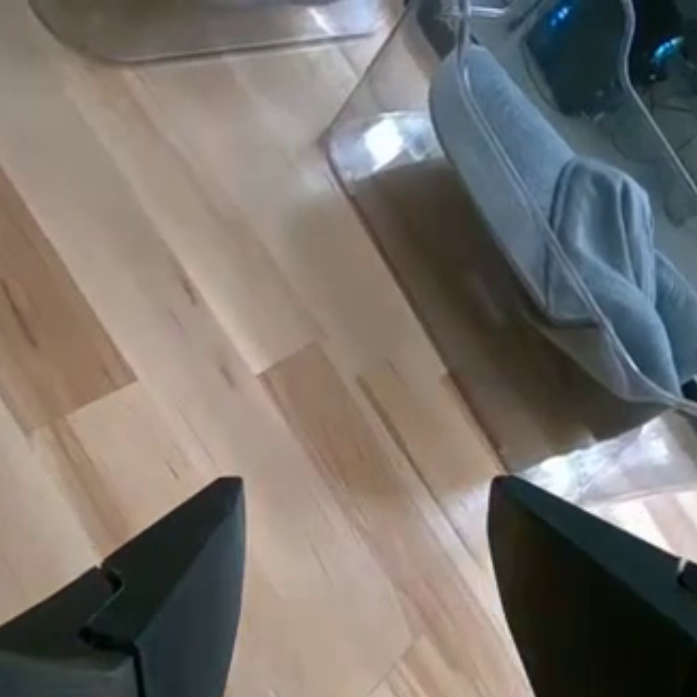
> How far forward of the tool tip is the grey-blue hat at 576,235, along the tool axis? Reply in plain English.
The along-axis distance from the fingertips to the grey-blue hat at 576,235 works out to 20.3 cm.
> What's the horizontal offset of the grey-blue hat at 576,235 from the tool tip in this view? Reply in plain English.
The horizontal offset in the image from the tool tip to the grey-blue hat at 576,235 is 10.1 cm right.
